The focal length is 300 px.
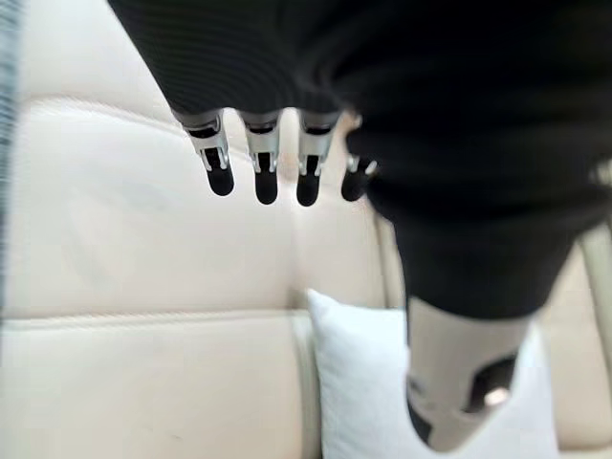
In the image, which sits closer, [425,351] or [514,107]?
[514,107]

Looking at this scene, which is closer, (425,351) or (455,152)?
(455,152)

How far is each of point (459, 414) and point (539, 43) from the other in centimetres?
7.3

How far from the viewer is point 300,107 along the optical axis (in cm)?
8.7

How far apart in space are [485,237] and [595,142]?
0.066ft

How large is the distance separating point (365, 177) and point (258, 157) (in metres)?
0.057

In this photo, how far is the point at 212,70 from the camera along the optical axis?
7.0 cm

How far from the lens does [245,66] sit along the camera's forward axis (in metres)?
0.067

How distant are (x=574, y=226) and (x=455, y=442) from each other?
6.1 centimetres

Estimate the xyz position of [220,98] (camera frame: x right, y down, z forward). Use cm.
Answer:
(-2.5, -4.1, 8.3)

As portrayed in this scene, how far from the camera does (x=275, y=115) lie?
0.098 meters

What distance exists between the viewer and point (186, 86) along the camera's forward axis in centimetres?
7.7

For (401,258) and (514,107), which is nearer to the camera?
(514,107)

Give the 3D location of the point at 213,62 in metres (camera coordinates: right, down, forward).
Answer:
(-0.022, -0.041, 0.067)

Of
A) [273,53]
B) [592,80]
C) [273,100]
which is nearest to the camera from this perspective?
[592,80]

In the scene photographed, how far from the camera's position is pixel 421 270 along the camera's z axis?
60 mm

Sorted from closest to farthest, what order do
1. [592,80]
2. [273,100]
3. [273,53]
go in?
1. [592,80]
2. [273,53]
3. [273,100]

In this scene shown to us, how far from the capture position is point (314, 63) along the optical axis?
0.057 m

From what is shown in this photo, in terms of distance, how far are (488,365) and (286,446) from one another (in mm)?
368

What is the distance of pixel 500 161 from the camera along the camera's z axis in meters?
0.045

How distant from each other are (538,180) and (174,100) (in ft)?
0.293

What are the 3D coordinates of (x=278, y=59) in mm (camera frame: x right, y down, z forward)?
(-7, -39, 62)

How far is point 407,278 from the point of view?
2.59 inches
